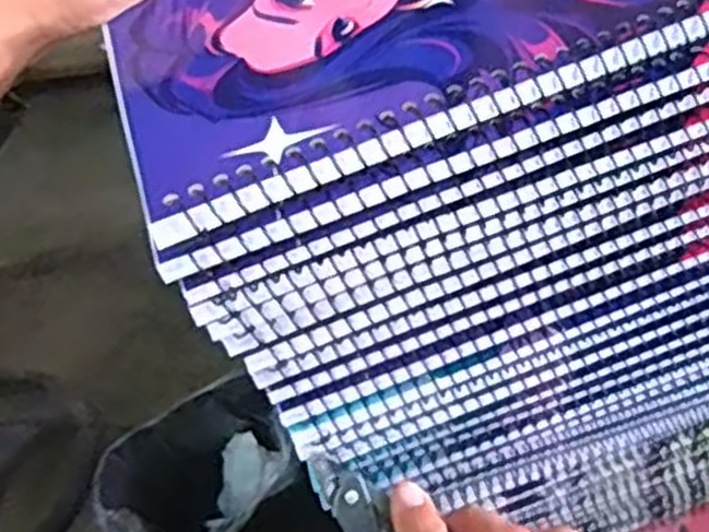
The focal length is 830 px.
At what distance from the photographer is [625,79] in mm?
220

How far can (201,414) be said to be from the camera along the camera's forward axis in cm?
122.6

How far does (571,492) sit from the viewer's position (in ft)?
1.34

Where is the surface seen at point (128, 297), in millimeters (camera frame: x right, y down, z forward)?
(-438, 60, 1764)

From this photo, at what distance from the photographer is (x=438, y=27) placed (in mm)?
233

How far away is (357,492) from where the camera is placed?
307mm

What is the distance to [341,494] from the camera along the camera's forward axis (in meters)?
0.31

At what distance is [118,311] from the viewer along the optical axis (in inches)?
68.66

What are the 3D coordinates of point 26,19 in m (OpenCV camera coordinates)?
(-0.095, -0.074, 0.262)

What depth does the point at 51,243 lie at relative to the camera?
1925 mm

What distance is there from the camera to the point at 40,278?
6.141 feet

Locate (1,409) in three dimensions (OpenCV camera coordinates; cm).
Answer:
(-61.6, 25.3, 162.6)
